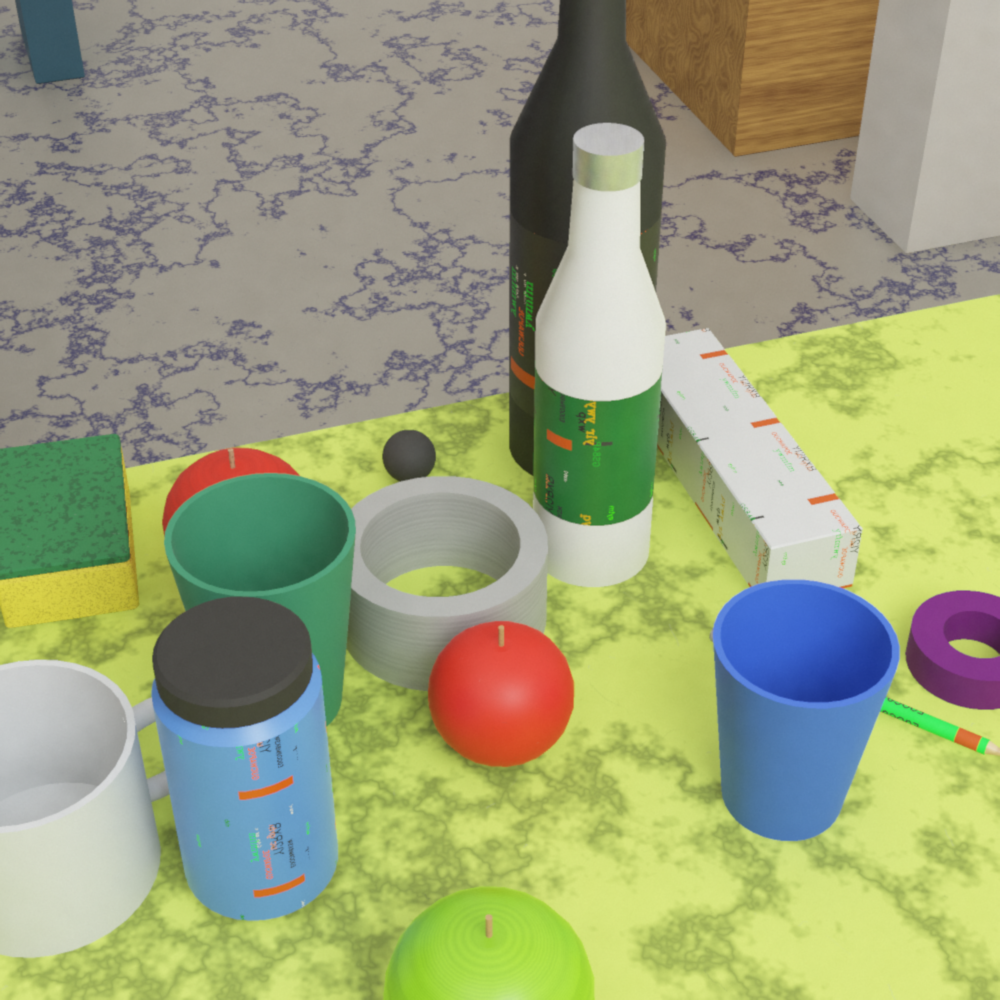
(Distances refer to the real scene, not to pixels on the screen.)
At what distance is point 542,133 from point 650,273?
0.096 m

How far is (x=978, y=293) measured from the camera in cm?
258.1

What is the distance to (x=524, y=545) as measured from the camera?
78.4 centimetres

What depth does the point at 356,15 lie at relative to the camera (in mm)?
3408

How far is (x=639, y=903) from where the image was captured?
683 mm

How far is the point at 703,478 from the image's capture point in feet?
2.832

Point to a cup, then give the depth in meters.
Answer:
(787, 740), 0.658 meters

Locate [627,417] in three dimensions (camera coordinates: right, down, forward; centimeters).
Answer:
(5.9, -3.8, 77.0)

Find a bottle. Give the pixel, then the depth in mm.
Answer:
[599,374], 751 mm

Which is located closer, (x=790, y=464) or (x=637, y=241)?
(x=637, y=241)

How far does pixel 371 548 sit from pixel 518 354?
0.134m

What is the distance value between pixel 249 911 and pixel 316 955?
3.2 cm

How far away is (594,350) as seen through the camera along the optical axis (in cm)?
74.5

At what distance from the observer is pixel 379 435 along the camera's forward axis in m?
0.931

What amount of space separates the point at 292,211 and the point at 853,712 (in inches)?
89.03

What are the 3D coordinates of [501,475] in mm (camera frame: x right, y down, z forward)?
(1, -13, 903)

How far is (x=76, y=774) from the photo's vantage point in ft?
2.379

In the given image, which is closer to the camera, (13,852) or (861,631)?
(13,852)
